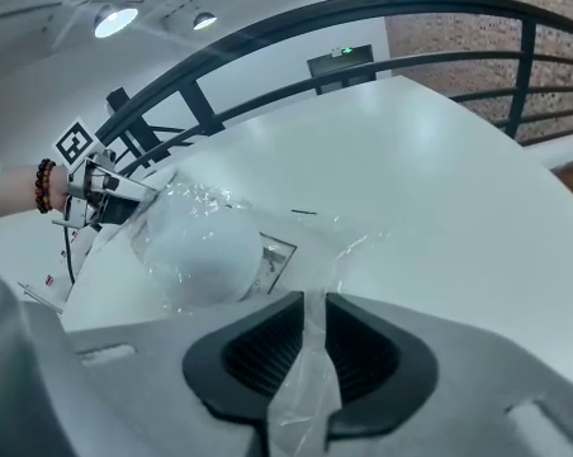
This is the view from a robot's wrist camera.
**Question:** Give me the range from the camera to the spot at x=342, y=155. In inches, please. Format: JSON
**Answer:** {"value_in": 8.4}

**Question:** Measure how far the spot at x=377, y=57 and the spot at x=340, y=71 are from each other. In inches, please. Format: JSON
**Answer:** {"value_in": 225.7}

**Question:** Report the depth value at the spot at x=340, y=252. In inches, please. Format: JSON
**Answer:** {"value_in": 5.7}

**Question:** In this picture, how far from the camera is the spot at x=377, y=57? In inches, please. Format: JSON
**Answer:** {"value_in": 143.5}

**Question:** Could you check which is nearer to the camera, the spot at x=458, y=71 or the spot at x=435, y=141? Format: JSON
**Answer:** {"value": "spot at x=435, y=141"}

